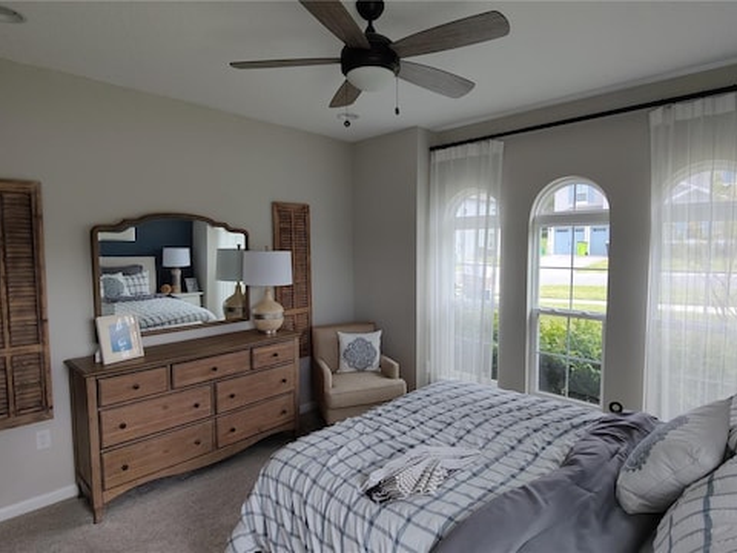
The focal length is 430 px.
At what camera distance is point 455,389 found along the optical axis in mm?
2732

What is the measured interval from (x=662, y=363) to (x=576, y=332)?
2.15 ft

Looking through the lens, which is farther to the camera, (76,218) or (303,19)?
(76,218)

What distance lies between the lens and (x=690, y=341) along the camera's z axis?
267 centimetres

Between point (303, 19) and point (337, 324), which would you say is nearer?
point (303, 19)

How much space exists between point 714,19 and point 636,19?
15.0 inches

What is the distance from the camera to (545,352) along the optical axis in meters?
3.53

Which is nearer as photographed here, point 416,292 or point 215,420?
point 215,420

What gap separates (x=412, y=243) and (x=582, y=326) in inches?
62.4

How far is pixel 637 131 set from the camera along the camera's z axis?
2868 millimetres

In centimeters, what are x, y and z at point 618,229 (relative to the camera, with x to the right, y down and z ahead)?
(177, -33, 299)

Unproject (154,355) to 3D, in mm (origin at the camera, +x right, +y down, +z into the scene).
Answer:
(-1399, 519, 2858)

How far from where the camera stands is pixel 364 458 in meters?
1.88

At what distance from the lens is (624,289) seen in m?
2.98

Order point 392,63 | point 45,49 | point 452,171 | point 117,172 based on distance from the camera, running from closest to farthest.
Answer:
1. point 392,63
2. point 45,49
3. point 117,172
4. point 452,171

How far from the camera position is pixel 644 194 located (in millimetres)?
2863

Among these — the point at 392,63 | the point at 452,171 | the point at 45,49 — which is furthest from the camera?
the point at 452,171

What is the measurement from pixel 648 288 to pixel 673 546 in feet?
7.18

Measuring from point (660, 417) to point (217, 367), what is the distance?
9.85ft

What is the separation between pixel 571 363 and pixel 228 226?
2.97 metres

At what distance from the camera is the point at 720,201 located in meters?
2.53

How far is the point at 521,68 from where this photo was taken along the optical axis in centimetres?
260

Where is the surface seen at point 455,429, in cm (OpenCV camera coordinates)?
(44, 77, 216)
